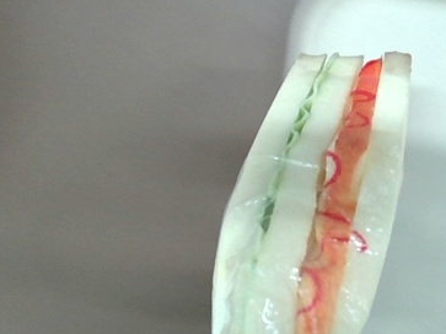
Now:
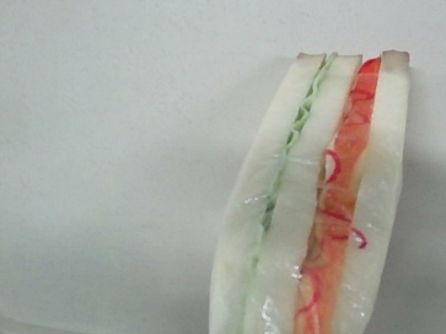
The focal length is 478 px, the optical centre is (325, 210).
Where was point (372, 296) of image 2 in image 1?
moved
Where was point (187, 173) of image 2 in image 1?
out of view
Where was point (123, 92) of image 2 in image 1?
[419, 213]
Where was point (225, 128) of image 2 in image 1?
out of view
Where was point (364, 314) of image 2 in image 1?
moved
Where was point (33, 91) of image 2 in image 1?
hidden
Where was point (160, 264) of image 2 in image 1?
out of view
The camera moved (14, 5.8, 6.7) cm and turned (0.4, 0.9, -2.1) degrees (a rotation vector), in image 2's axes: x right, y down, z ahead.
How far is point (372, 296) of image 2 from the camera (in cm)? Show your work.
Match in image 1: it moved, so can't triangulate
Depth by eye ≈ 12.5 cm
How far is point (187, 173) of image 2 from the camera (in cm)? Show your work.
Match in image 1: out of view, so can't triangulate
Depth by eye ≈ 22.4 cm
